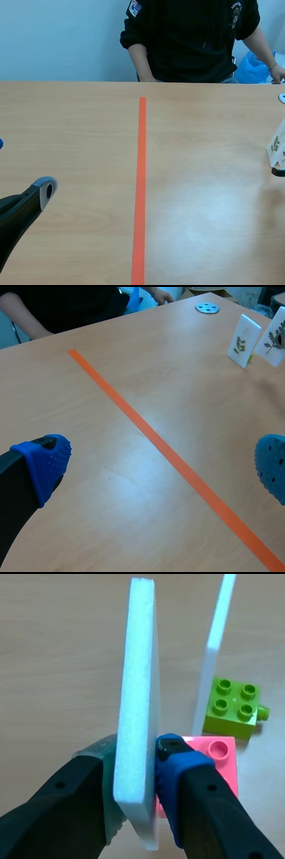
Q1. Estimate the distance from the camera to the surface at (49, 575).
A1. 14.1 inches

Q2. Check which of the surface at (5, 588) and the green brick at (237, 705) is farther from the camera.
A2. the surface at (5, 588)

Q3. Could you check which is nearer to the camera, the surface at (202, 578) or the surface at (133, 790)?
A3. the surface at (133, 790)

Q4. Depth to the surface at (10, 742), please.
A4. 10.4 inches

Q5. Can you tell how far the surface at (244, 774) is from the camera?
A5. 9.0 inches

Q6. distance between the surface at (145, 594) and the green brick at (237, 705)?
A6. 5.6 inches

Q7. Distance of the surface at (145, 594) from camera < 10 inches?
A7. yes

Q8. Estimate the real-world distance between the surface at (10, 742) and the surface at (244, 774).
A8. 6.7 inches

